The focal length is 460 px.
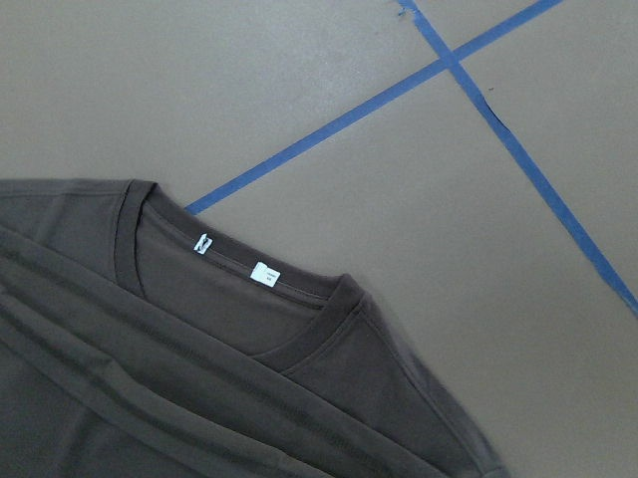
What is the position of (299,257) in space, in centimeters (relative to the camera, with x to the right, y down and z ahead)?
(-1.5, 1.4, 33.3)

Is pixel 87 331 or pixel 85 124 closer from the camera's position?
pixel 87 331

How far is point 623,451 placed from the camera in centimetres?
27.6

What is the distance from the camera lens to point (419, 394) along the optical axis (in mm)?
300

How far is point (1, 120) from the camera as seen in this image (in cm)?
39.6

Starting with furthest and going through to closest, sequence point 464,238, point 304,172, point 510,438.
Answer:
1. point 304,172
2. point 464,238
3. point 510,438

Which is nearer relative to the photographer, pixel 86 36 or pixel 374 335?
pixel 374 335

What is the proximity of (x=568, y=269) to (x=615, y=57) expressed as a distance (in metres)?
0.164

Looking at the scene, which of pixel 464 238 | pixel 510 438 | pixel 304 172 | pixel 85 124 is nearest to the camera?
pixel 510 438

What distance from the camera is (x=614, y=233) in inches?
12.07

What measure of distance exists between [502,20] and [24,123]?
40.1cm

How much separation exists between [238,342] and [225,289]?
39 millimetres

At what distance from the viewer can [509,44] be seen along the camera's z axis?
1.143 feet

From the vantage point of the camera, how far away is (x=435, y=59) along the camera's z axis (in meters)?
0.354

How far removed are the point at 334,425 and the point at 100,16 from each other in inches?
15.53

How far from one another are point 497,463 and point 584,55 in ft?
0.959

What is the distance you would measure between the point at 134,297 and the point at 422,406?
0.712 ft

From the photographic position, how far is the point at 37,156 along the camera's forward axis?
1.254ft

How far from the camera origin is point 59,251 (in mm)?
358

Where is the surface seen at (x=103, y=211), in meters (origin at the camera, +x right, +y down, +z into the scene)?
(-0.170, -0.020, 0.362)

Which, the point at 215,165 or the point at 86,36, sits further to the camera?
the point at 86,36

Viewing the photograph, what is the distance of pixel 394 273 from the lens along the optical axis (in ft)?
1.052

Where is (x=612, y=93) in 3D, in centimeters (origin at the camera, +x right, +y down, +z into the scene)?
(20.9, -10.4, 32.9)
